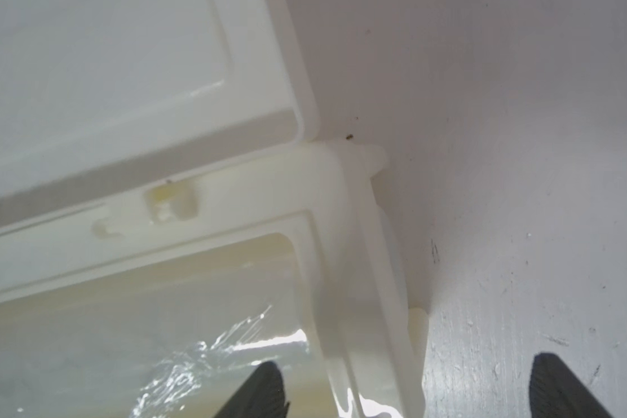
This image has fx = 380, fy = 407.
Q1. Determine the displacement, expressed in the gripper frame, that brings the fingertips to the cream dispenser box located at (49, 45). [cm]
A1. Along the gripper's own axes, the cream dispenser box located at (49, 45) is offset from the fingertips by 13.2 cm to the left, 5.8 cm up and 9.0 cm forward.

